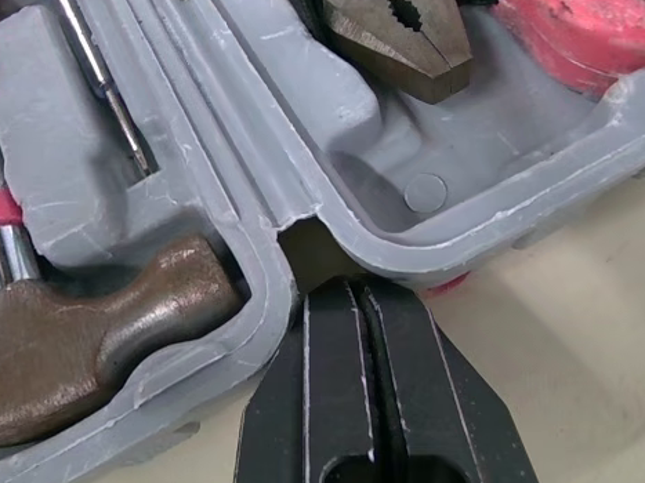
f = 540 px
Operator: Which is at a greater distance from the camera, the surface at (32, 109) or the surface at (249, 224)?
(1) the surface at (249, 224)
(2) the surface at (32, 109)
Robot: 2
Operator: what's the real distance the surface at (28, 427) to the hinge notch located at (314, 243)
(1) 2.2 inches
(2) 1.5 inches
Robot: 1
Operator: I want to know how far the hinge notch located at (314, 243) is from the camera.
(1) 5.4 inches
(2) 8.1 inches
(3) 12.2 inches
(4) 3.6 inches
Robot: 4
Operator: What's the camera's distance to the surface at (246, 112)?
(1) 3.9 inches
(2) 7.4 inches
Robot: 1
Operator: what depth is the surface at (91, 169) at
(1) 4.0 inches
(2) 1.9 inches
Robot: 1
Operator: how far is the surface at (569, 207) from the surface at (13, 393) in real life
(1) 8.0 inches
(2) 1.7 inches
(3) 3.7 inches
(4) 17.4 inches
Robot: 3
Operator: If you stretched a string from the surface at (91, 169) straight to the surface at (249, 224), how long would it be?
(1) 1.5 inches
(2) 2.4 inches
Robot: 1
